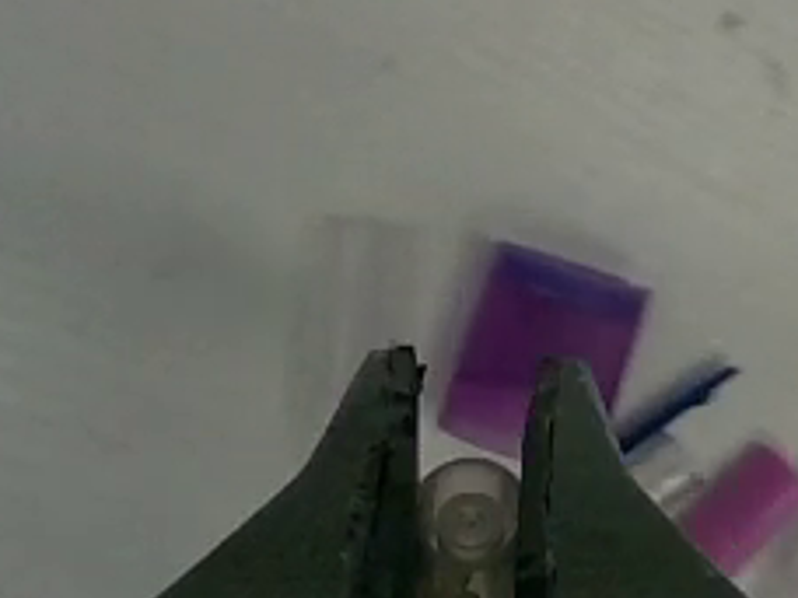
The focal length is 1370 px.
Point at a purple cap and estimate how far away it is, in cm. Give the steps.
Location: (761, 491)
Edges: (716, 476), (776, 535)
Size in the image = sqrt((776 - 716)^2 + (535 - 476)^2) = 84 px
Real size ≈ 1.4 cm
Depth = focal length * real size / size in the image = 1370 * 1.4 / 84 = 22.8 cm
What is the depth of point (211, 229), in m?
0.21
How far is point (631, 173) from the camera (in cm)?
22.2
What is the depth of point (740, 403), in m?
0.23
